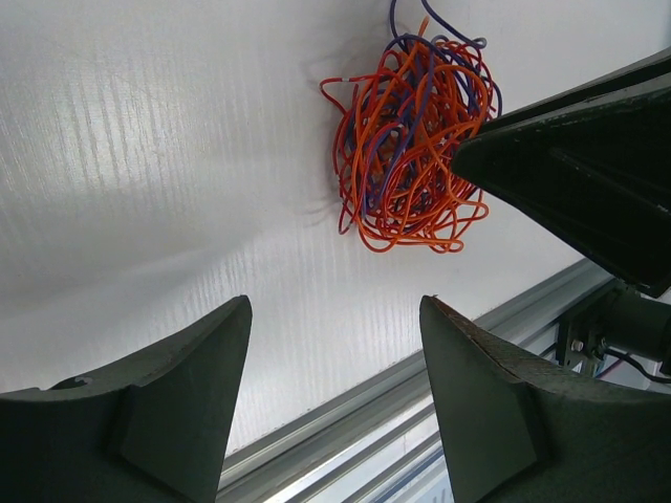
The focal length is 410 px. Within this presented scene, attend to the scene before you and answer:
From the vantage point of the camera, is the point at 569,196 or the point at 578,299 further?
the point at 578,299

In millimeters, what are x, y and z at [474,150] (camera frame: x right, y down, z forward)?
(54, -42, 144)

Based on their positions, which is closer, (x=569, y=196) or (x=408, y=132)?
(x=569, y=196)

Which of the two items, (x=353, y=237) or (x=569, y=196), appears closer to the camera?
(x=569, y=196)

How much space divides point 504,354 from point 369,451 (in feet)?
0.67

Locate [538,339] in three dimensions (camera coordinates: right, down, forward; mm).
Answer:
(203, 71, 375)

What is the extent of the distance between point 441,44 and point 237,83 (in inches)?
4.04

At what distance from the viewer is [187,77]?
0.14 metres

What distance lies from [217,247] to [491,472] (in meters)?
0.13

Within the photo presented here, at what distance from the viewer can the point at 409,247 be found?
0.24 meters

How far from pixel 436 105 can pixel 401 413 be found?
19.6 cm

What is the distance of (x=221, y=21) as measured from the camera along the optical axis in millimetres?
146

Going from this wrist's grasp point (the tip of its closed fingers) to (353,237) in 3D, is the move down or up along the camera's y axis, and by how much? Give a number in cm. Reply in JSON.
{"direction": "up", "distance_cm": 3.1}

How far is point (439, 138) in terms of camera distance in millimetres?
173

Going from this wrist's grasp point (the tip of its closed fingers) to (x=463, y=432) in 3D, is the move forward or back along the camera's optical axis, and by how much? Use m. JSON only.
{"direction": "back", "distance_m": 0.053}

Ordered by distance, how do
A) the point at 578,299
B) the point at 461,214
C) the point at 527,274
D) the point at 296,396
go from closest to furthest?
the point at 296,396
the point at 461,214
the point at 527,274
the point at 578,299

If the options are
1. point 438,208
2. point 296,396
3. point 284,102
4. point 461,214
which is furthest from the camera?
point 461,214

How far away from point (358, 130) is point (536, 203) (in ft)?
0.26

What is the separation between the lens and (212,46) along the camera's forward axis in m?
0.15

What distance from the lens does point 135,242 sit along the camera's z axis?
14.9 cm

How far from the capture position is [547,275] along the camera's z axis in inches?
14.07

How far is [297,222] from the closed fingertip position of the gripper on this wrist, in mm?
53

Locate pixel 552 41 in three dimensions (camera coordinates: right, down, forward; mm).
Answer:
(156, -154, 266)

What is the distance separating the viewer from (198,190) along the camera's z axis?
15.7cm

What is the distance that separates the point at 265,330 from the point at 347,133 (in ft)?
0.33

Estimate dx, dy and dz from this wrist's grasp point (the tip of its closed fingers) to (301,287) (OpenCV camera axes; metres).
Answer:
(-0.011, -0.006, 0.049)

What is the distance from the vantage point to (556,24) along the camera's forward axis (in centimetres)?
26.5
